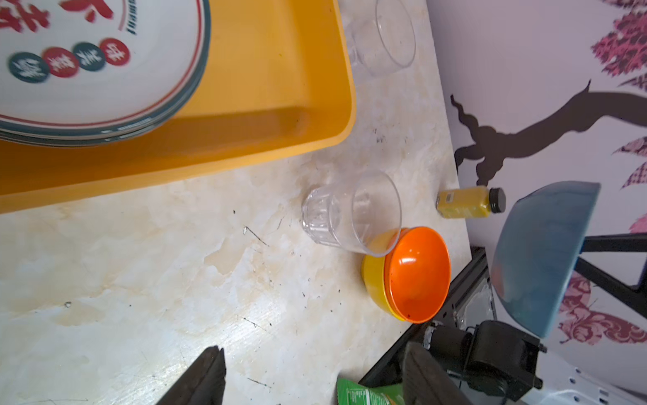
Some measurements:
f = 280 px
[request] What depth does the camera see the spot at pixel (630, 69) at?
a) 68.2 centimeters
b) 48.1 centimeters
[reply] b
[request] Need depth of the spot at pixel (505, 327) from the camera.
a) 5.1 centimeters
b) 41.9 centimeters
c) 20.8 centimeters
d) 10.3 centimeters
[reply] b
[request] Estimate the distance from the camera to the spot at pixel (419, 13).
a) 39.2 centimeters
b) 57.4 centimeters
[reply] b
